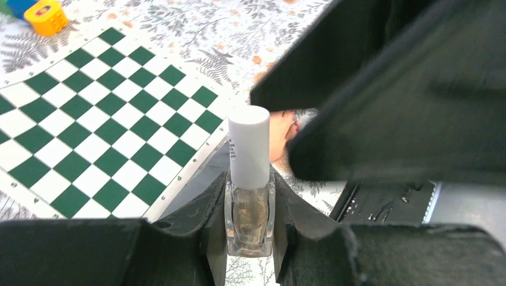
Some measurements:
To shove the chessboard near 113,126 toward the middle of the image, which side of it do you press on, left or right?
left

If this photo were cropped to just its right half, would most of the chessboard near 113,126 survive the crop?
no

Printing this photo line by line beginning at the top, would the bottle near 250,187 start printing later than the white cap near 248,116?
yes

